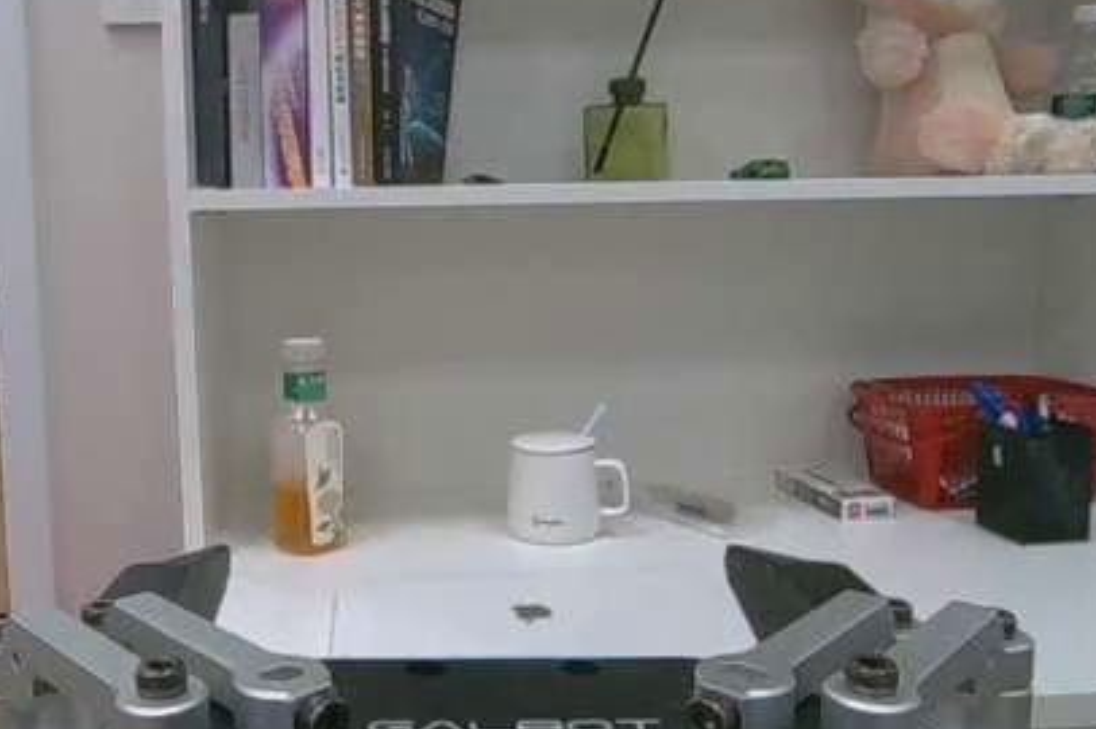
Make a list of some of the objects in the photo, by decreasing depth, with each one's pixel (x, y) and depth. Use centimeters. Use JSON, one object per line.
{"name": "small white box", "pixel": [848, 500], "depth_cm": 108.1}
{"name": "book", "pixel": [244, 79], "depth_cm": 102.1}
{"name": "white mug", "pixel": [554, 476], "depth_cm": 101.6}
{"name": "black pen holder", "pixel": [1032, 487], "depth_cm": 98.3}

